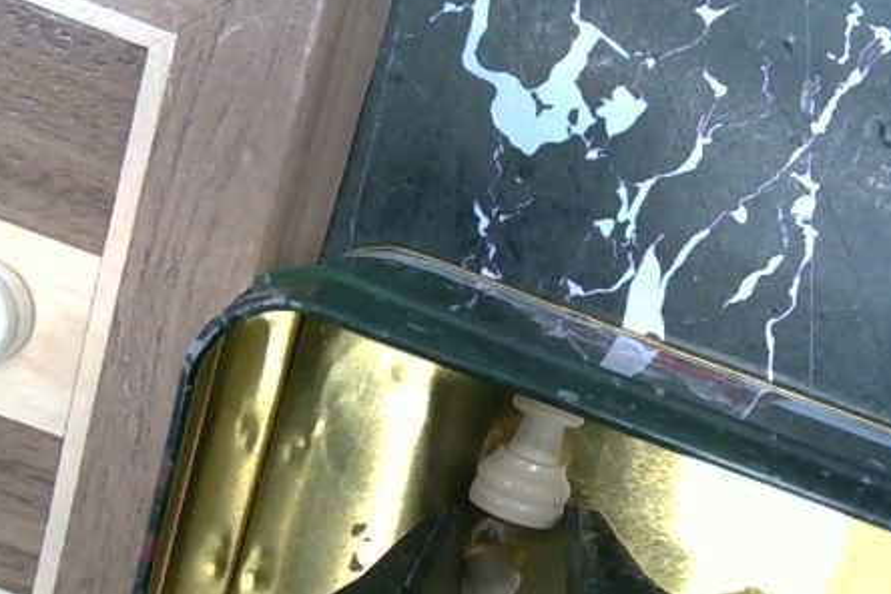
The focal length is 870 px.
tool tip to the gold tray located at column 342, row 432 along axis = 0.6 in.
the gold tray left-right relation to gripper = Left.
